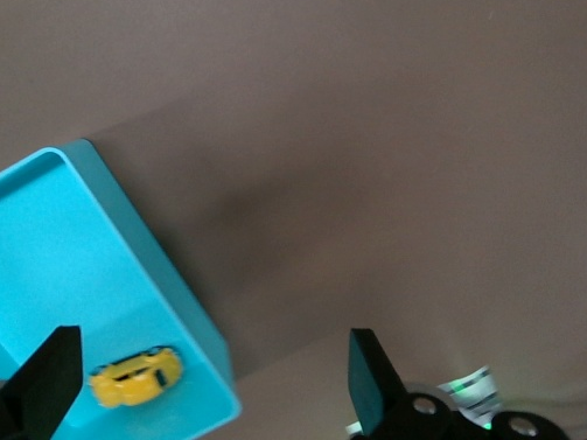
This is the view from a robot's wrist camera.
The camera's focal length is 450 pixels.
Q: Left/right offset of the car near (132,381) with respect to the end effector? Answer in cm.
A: 12 centimeters left
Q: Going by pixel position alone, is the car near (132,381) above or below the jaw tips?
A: below
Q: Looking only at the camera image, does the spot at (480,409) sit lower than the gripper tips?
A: yes
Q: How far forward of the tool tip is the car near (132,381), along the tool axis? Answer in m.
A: 0.32 meters
